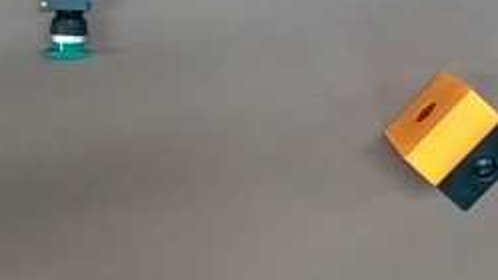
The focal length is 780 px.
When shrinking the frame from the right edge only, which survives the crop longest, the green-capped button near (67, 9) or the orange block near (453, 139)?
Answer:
the green-capped button
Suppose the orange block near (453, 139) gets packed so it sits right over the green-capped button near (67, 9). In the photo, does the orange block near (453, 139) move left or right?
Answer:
left
